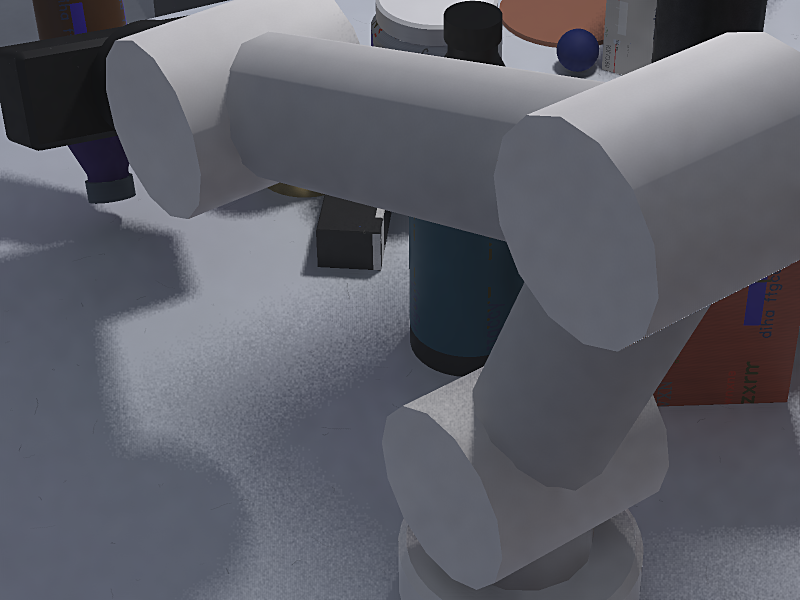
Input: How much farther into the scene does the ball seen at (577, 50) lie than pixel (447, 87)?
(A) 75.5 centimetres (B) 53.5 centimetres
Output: (B)
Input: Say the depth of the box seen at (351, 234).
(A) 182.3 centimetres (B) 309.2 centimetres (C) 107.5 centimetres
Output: (C)
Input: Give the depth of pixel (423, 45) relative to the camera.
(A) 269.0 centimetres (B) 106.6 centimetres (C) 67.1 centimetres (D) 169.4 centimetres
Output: (B)
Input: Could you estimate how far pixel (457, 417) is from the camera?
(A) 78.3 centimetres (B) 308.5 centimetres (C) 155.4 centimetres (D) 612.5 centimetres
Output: (A)
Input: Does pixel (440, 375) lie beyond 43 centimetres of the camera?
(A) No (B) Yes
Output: (B)
